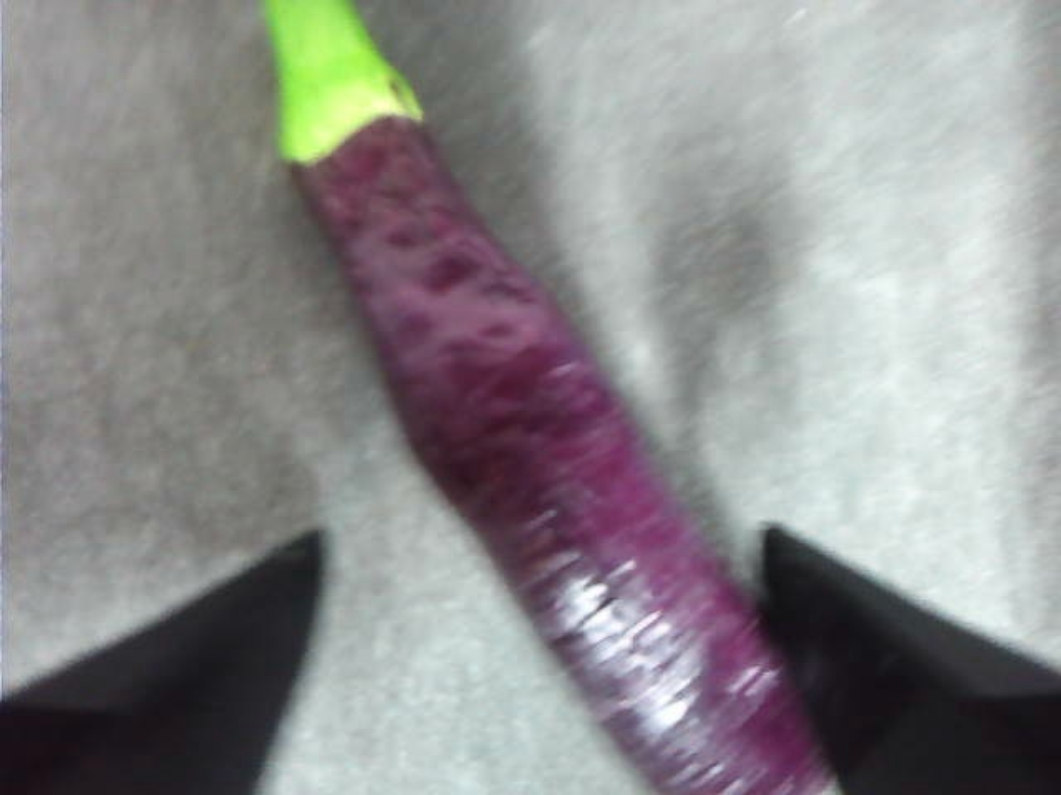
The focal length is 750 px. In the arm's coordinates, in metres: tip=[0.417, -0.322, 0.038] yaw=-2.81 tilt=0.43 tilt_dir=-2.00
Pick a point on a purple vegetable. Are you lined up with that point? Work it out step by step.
Purple vegetable: at (518, 426)
Where the gripper would land: (542, 550)
Error right in the image ≈ -0.008 m
Error up in the image ≈ 0.023 m
Image right, in the arm's axes = (cos(yaw), sin(yaw)) = (cos(-2.81), sin(-2.81)) = (-0.946, -0.326)
Image up, in the arm's axes = (-sin(yaw), cos(yaw)) = (0.326, -0.946)
Move = error right × image right + error up × image up = -0.008 × (-0.946, -0.326) + 0.023 × (0.326, -0.946) = (0.015, -0.019) m
Goal = tip + move = (0.417, -0.322) + (0.015, -0.019) = (0.432, -0.341) m
Length of the move = √(0.015² + (-0.019)²) = 0.024 m
Lined up (within 0.02 m)? 0.024 ≥ 0.02, so no
